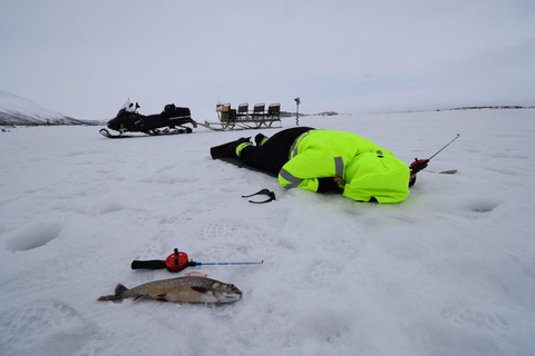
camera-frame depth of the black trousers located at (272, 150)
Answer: 1903 mm.
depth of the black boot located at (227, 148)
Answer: 2501 mm.
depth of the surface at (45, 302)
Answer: 857 mm.
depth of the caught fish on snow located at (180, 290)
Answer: 848 mm.
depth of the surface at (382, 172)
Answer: 1312 mm.
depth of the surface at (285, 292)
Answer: 882 mm.
